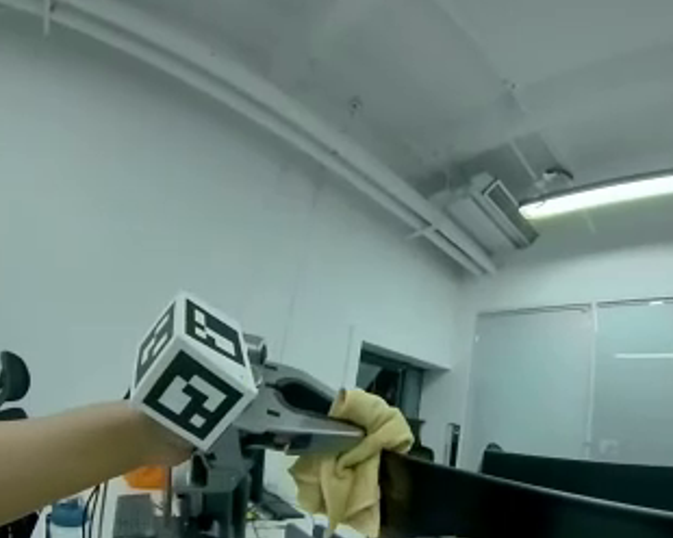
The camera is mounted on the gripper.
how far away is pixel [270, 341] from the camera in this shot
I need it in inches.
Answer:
85.5 in.
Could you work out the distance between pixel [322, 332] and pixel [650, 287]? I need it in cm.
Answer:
257.5 cm.
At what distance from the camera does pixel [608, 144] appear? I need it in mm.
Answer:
2220 mm.
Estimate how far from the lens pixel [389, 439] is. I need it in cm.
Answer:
28.8 cm.
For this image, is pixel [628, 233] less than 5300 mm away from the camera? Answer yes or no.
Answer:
Yes.
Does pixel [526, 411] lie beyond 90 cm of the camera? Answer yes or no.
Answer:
Yes.
